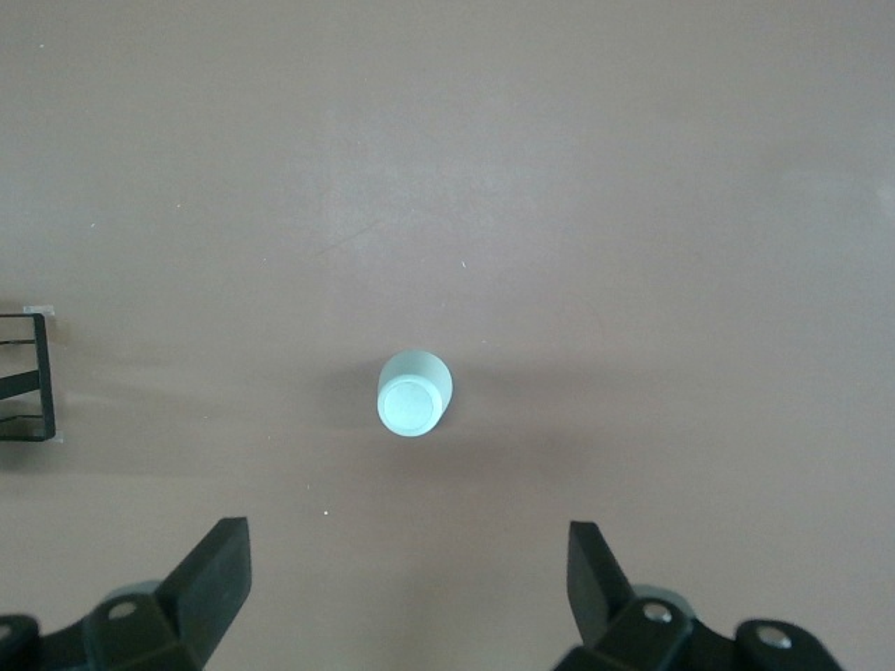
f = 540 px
Measured left/right from the fingertips, the light blue cup near [414, 378] sits 1.8 centimetres left.
Measured along the approach axis, the fingertips are short of the light blue cup near [414, 378] by 31.0 centimetres.
